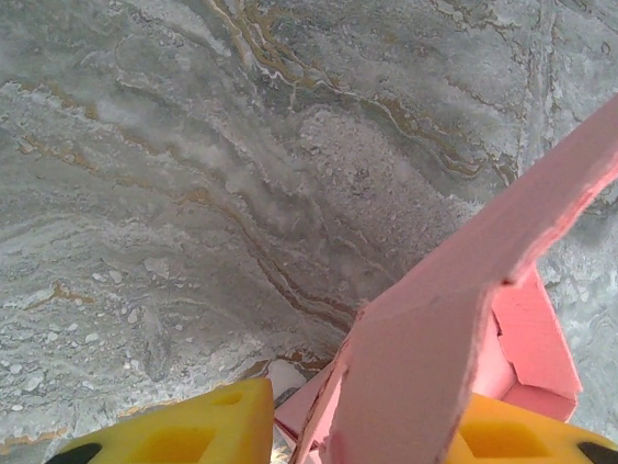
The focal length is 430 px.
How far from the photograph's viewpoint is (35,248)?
0.157 meters

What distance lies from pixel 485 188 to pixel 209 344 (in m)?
0.194

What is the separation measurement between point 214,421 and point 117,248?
0.117m

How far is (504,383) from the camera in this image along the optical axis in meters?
0.269

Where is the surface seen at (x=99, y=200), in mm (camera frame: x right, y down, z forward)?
(-80, -12, 167)

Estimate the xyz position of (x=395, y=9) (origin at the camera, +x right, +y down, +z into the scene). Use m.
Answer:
(0.049, -0.126, 0.242)

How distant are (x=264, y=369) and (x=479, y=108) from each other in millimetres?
207

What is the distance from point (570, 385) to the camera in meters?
0.240

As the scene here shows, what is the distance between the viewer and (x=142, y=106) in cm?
17.6

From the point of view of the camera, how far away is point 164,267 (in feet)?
0.582

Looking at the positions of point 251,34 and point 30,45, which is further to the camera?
point 251,34

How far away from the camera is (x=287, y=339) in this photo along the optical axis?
20.1cm

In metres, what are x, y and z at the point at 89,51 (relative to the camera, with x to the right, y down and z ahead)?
(-0.084, -0.069, 0.168)

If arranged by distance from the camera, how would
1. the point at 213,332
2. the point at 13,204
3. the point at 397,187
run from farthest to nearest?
the point at 397,187 > the point at 213,332 > the point at 13,204

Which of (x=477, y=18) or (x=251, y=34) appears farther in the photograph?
(x=477, y=18)

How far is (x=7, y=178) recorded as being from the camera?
154mm

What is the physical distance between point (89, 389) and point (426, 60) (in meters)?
0.238

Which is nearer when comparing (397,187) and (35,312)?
(35,312)

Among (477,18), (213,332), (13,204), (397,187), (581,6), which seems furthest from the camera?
(581,6)

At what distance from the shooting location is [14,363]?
15.2 centimetres

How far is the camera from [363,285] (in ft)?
0.732

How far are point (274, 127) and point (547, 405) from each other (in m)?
0.229

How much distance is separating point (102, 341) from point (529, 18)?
336mm
